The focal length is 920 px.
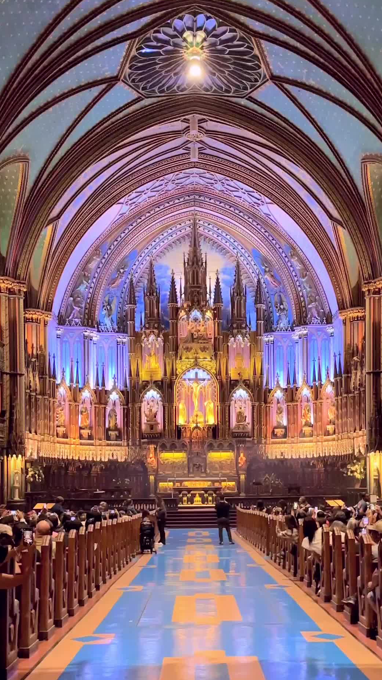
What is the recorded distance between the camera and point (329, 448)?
45779 millimetres

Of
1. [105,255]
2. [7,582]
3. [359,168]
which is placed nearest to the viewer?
[7,582]

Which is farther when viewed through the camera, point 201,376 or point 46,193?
point 201,376

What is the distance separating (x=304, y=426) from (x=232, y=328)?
6.69 metres

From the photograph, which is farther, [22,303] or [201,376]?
[201,376]

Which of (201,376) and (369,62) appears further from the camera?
(201,376)

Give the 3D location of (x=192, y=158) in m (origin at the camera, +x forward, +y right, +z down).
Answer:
(45.42, 0.05, -8.90)

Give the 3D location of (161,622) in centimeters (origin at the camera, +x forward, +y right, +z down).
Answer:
(1367, -44, 417)

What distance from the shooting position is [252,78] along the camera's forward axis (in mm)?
35230

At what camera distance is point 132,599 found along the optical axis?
16636 mm

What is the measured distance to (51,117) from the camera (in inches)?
1342

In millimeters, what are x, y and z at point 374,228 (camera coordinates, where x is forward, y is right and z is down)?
(36323, 7208, -4357)

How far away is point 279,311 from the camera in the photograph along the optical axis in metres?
51.4

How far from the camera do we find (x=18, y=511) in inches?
810

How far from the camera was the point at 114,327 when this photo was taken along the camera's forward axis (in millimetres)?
51229

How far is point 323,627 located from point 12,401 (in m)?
24.5

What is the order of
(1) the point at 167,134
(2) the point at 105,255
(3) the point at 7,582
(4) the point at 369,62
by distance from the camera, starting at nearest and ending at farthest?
(3) the point at 7,582 < (4) the point at 369,62 < (1) the point at 167,134 < (2) the point at 105,255

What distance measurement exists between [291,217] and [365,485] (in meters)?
13.5

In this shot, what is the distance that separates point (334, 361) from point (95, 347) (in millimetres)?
12987

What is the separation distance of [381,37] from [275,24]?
397 cm

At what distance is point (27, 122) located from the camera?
3162 centimetres

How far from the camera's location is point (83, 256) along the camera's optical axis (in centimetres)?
4825

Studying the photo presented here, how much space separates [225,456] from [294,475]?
390 cm
